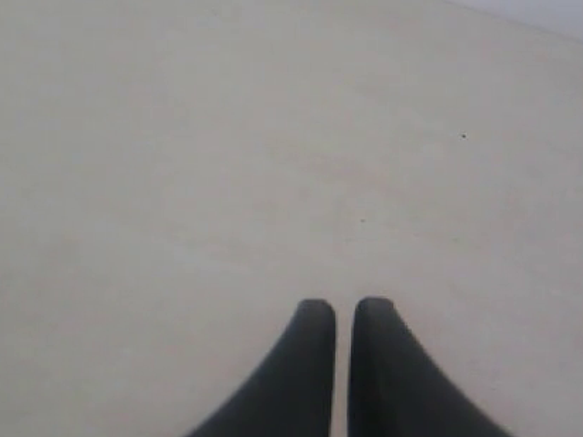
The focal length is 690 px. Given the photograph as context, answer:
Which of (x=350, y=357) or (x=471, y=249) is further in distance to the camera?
(x=471, y=249)

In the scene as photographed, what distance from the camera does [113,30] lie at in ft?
1.643

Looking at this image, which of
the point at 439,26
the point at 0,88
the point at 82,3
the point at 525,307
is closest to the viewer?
the point at 525,307

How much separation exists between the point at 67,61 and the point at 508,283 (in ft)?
1.013

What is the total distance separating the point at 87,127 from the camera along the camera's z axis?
41.4 centimetres

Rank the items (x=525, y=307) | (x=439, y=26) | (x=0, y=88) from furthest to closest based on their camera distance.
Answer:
1. (x=439, y=26)
2. (x=0, y=88)
3. (x=525, y=307)

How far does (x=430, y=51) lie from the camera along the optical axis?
55.9cm

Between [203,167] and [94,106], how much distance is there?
0.082 metres

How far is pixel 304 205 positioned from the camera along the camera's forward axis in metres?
0.391

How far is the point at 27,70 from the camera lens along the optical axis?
44.7 centimetres

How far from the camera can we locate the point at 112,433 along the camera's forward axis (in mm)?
277

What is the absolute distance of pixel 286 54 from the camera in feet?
1.697

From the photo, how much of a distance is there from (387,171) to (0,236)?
216mm

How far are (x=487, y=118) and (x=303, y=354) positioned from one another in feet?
1.428

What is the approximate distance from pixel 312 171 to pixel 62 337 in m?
0.172

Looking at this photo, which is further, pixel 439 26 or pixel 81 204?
pixel 439 26

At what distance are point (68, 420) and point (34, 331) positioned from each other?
0.046 metres

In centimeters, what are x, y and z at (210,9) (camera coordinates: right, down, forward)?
(-6.4, -16.5, 55.1)

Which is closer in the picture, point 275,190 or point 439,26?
point 275,190

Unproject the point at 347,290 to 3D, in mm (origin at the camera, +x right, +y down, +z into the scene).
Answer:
(28, 36, 348)

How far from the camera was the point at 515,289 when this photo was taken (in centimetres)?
36.7

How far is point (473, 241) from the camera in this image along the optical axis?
391 millimetres

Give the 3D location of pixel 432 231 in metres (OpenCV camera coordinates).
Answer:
(0.080, 0.007, 0.392)
